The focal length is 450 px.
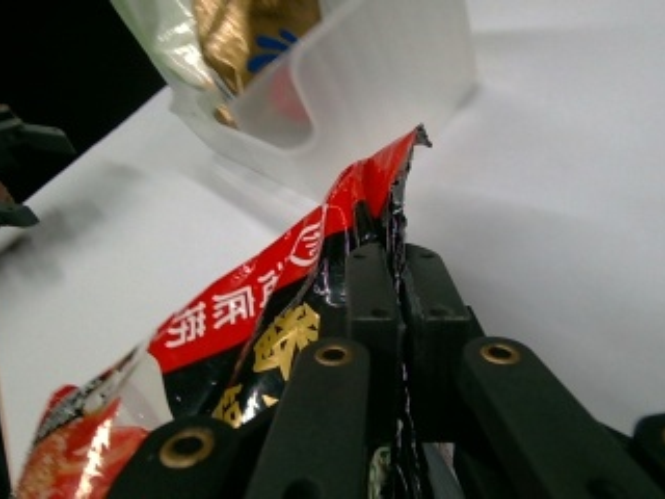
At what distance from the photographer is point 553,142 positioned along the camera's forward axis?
21.8 centimetres

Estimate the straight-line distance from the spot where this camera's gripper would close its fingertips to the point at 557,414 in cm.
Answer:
6.0

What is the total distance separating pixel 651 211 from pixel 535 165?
0.190ft

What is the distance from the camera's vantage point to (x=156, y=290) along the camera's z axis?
0.30m

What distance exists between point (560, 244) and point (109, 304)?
284 mm

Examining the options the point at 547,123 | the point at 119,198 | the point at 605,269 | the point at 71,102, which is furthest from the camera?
the point at 71,102

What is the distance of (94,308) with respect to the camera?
323 mm

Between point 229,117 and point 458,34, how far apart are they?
0.15m

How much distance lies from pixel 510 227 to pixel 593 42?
0.14 meters

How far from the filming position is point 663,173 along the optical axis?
178mm

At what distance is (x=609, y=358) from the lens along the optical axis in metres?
0.14

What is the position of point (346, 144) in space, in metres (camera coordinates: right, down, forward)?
(0.007, -0.052, 0.224)

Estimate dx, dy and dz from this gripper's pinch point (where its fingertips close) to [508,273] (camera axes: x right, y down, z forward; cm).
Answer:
(5.8, 0.3, 7.1)

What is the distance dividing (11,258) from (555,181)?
19.31 inches

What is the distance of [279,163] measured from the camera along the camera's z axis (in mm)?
257

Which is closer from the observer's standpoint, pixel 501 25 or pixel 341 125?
pixel 341 125

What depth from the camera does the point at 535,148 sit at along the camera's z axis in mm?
222

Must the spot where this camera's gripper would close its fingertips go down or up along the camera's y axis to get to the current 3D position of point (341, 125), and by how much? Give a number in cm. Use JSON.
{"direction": "up", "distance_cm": 6.6}

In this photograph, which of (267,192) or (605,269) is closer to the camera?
(605,269)

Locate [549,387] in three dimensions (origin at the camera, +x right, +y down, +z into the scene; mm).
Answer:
(30, 19, 61)

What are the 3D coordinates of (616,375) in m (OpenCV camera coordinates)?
(0.091, 0.040, 0.140)

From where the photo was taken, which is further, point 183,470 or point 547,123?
point 547,123

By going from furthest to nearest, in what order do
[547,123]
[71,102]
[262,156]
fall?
[71,102] > [262,156] > [547,123]

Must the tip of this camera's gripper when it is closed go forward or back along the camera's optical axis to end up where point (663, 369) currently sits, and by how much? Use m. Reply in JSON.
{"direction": "forward", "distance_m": 0.023}

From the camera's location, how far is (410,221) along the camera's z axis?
0.23 m

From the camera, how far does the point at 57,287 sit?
0.37 m

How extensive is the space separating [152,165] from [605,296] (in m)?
0.41
